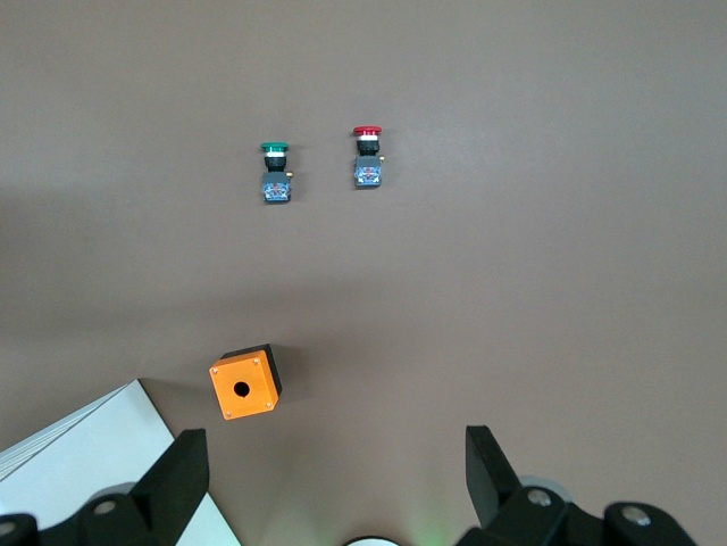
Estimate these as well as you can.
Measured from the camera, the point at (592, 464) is 68.0 centimetres away.
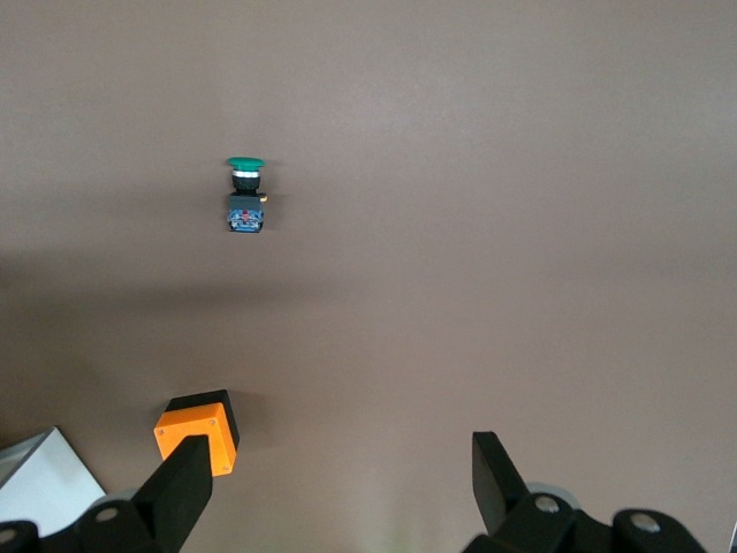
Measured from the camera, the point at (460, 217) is 53.6 centimetres away.
